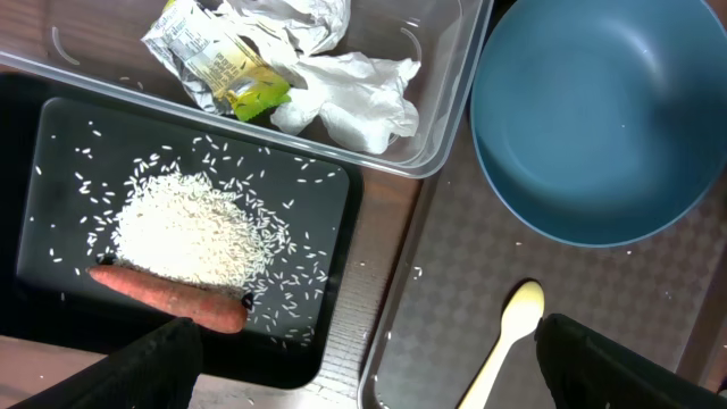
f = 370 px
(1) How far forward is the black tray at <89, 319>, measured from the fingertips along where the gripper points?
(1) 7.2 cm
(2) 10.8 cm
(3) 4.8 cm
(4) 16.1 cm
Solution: 4
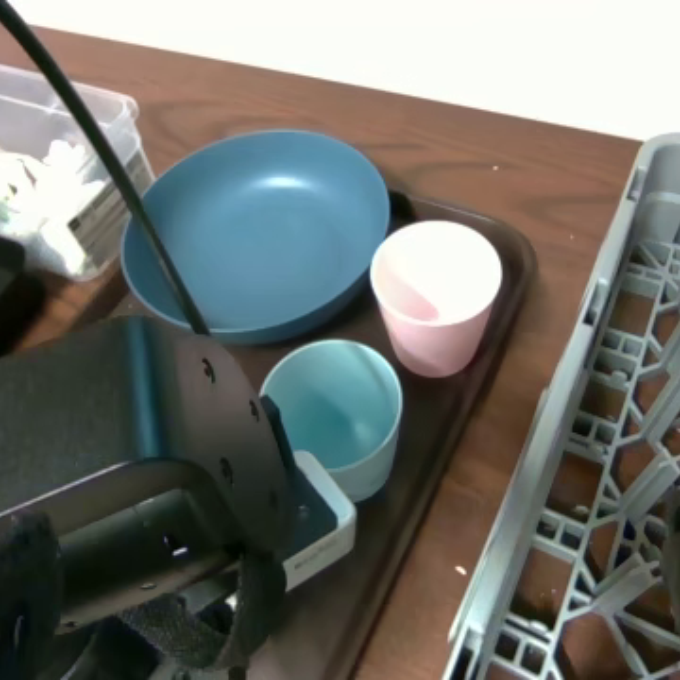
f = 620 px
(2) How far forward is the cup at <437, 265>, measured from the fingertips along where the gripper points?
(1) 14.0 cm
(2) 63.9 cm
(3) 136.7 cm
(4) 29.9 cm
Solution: 4
